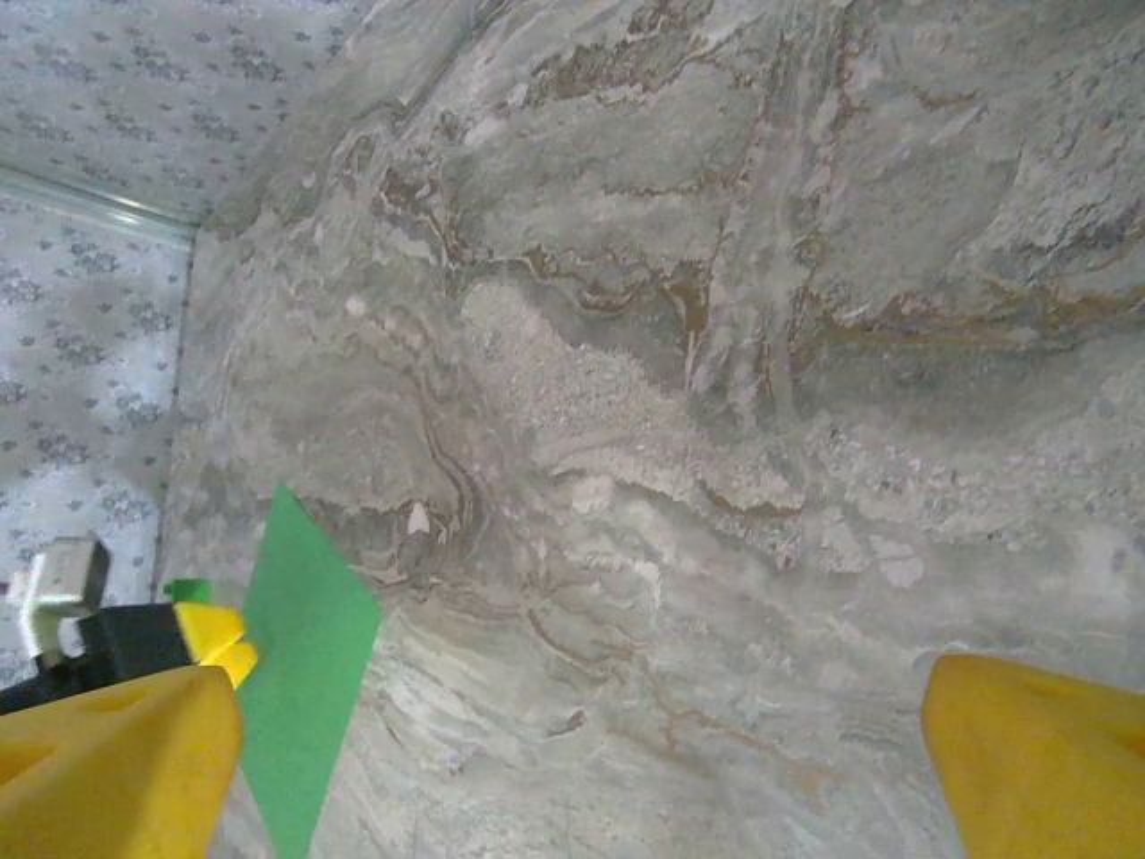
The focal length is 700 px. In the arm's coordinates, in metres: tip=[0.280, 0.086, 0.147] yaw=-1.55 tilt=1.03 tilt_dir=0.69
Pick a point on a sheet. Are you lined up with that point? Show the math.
Sheet: pixel (305, 680)
Spot straight below the gripper: (952, 661)
Error right in the image ≈ -0.399 m
Error up in the image ≈ -0.015 m
Image right, in the arm's axes = (cos(yaw), sin(yaw)) = (cos(-1.55), sin(-1.55)) = (0.021, -1.000)
Image up, in the arm's axes = (-sin(yaw), cos(yaw)) = (1.000, 0.021)
Move = error right * image right + error up * image up = -0.399 * (0.021, -1.000) + (-0.015) * (1.000, 0.021) = (-0.023, 0.399) m
Target = tip + move = (0.280, 0.086) + (-0.023, 0.399) = (0.257, 0.485) m
Distance to move = sqrt((-0.023)^2 + 0.399^2) = 0.400 m
Lined up (within 0.02 m)? 0.400 >= 0.02, so no
